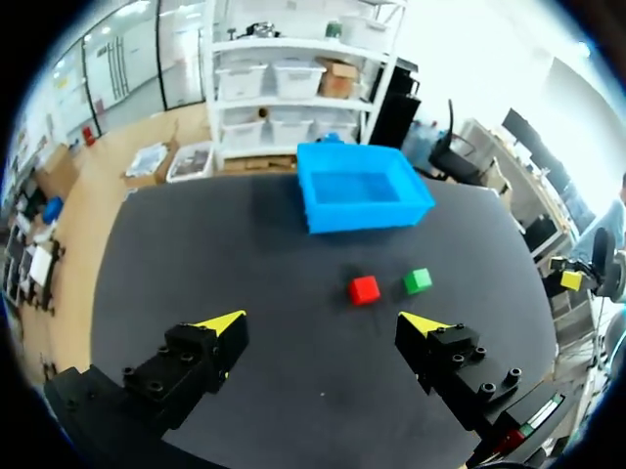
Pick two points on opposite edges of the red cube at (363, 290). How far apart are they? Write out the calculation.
Actual span ≈ 3.5 cm
Edge pixels: (360, 278), (367, 303)
Span in the image = sqrt((367 - 360)^2 + (303 - 278)^2) = 26 px
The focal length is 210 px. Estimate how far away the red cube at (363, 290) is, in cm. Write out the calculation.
Distance = focal length * actual span / span in the image = 210 * 3.5 / 26 = 28.3 cm
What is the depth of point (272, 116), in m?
1.27
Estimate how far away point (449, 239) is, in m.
0.39
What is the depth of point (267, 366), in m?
0.22
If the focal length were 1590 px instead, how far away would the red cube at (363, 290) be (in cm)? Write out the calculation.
Distance = focal length * actual span / span in the image = 1590 * 3.5 / 26 = 214.0 cm
